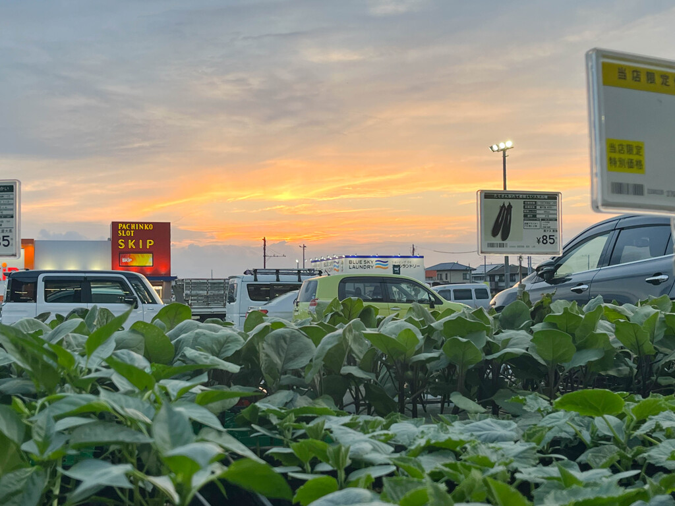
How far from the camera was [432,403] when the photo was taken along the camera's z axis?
1574mm

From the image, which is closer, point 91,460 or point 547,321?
point 91,460

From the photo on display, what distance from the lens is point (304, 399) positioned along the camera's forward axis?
117cm

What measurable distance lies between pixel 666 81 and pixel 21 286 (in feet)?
44.5

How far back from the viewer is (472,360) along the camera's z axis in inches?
51.3

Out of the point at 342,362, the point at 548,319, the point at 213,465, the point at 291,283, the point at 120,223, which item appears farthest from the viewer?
the point at 120,223

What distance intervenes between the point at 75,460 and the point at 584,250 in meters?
6.73

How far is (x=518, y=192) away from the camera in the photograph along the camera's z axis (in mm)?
7574

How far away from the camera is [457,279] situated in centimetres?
7669

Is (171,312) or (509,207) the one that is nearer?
(171,312)

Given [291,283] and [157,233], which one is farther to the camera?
[157,233]

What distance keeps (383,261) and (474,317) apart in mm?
26885

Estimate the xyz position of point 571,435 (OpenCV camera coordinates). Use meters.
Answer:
(0.40, 0.32, 1.08)

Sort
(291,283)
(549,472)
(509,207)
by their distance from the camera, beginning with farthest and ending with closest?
(291,283) > (509,207) > (549,472)

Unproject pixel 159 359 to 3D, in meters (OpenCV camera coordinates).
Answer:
(-0.35, 0.21, 1.22)

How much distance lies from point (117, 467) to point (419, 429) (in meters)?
0.52

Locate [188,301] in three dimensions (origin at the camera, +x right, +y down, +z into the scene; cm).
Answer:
(-835, 272, 3509)

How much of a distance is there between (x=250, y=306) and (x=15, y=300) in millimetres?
7232

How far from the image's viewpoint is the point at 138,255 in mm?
38125

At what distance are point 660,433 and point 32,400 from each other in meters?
1.05

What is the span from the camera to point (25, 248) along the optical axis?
3803 centimetres

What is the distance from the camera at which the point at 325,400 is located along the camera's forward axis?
120 cm

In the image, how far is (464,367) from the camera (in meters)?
1.33
